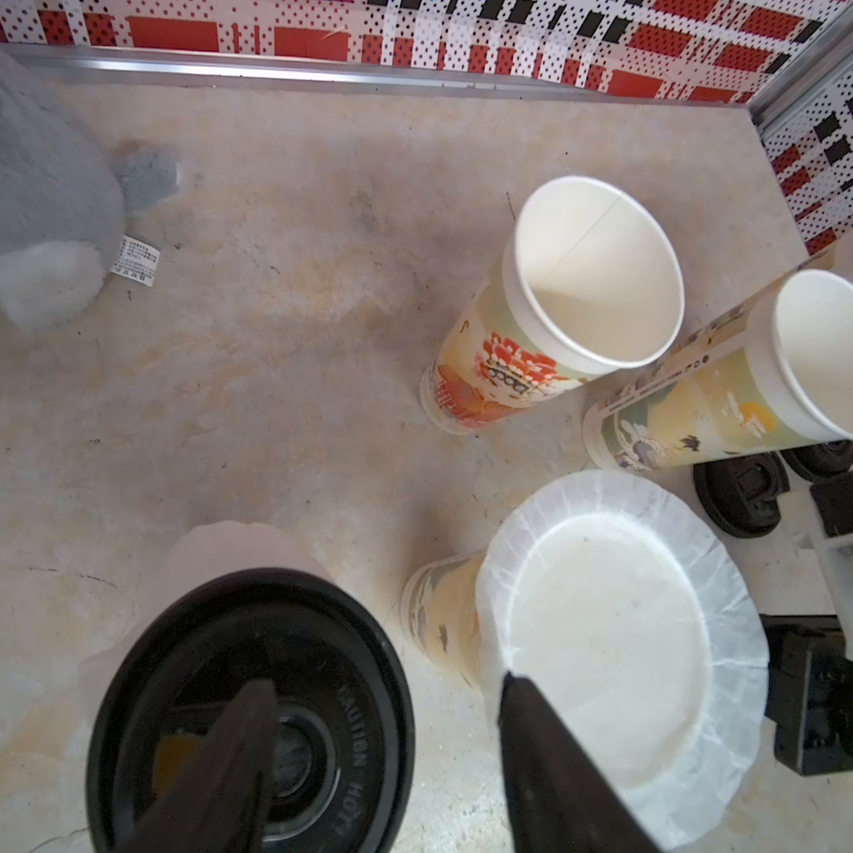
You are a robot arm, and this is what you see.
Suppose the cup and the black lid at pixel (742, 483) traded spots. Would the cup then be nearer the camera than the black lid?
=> no
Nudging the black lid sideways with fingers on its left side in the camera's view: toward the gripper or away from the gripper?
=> away from the gripper
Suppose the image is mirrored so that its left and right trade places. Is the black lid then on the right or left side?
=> left
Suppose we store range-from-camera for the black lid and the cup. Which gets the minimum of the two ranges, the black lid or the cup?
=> the cup
